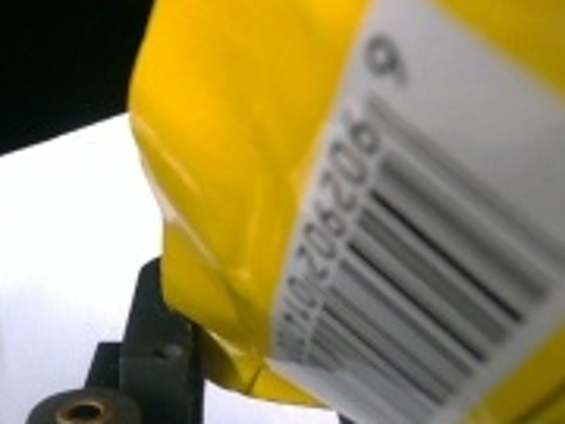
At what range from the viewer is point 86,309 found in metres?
0.28

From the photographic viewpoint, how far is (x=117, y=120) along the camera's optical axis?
1.210ft

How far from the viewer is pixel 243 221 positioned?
8.5 centimetres

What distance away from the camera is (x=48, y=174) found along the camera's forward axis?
34.4 cm

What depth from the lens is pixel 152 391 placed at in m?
0.08

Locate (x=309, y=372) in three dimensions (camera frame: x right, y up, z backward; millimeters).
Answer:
(3, -22, -91)

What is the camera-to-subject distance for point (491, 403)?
68 mm

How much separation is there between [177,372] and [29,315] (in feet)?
0.72

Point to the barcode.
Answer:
[447,259]

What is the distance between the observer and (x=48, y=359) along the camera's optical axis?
0.857ft

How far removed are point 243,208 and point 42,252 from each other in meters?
0.24

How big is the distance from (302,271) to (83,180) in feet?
0.92

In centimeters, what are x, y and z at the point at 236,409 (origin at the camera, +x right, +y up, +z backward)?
(-1.7, -7.1, -24.0)

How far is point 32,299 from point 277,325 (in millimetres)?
224

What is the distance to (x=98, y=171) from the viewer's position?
1.122 ft
